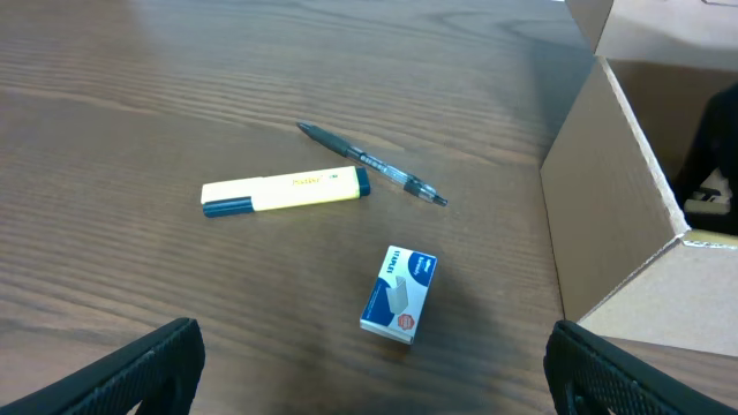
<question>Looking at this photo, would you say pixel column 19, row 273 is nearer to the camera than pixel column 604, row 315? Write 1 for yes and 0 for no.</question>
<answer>0</answer>
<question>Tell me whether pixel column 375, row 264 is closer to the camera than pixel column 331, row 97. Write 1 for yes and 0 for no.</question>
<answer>1</answer>
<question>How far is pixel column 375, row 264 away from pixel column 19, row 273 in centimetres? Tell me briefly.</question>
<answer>Somewhere around 22.4 cm.</answer>
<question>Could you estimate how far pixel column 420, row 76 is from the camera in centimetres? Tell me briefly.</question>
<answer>Estimated at 38.0 cm.</answer>
